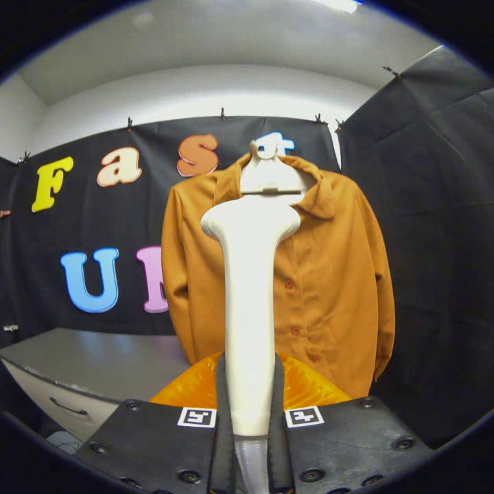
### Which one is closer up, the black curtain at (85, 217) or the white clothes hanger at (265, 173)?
The white clothes hanger

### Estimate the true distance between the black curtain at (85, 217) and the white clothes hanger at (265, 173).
87.1cm

